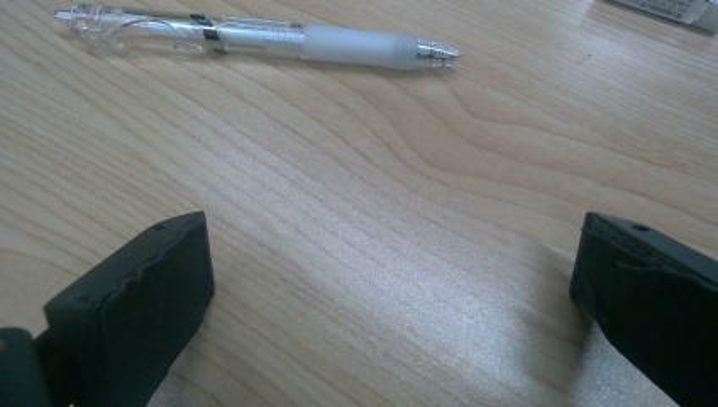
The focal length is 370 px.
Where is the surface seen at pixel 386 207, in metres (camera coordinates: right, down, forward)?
(0.008, 0.001, 0.108)

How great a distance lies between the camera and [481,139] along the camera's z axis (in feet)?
0.39

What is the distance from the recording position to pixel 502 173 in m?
0.11

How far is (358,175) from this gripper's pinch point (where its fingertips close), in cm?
1.7

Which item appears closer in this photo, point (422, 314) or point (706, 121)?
point (422, 314)

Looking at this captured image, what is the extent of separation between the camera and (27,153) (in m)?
0.12

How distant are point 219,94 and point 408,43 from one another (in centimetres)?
6.7

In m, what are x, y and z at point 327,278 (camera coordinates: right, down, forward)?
(-0.008, 0.020, 0.098)

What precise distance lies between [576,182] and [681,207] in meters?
0.03

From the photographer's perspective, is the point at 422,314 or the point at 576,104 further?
the point at 576,104

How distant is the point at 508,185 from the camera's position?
111 mm

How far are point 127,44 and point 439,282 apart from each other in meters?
0.14

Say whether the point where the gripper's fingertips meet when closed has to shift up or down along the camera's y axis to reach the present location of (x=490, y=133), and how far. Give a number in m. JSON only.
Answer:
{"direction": "up", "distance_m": 0.029}

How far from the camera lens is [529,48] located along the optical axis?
13.7 cm

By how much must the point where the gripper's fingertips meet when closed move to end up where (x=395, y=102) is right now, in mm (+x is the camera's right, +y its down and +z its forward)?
(4, -41, 13)

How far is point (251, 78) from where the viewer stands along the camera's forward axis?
0.13 m

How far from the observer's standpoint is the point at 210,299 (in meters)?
0.10

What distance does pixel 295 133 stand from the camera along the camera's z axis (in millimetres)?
120

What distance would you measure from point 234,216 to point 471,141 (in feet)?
0.25

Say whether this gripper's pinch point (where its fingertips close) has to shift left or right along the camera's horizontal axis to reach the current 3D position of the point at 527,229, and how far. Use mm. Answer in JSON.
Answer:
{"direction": "right", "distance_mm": 39}

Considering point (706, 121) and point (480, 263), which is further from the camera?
point (706, 121)

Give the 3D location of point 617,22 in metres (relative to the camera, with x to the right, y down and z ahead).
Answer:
(0.101, -0.070, 0.143)

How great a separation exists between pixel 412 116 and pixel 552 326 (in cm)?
7.4

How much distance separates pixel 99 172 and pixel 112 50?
0.05 m

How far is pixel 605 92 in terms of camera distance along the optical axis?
0.417 feet

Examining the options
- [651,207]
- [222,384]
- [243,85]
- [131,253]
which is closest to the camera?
[131,253]

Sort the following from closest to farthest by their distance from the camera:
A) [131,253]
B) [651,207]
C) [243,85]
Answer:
[131,253] → [651,207] → [243,85]
